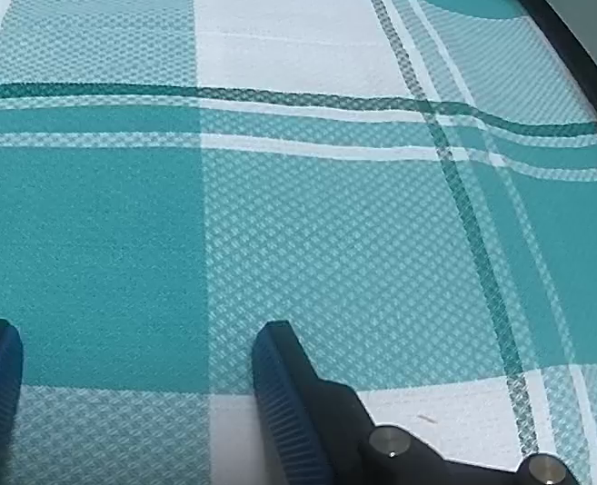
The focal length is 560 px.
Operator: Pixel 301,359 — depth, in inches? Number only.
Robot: 4.3
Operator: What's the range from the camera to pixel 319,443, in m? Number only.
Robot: 0.087
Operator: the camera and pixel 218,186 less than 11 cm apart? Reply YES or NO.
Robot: NO
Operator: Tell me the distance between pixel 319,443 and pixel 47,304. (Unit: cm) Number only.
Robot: 7.3
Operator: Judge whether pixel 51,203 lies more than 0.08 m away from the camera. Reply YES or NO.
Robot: YES
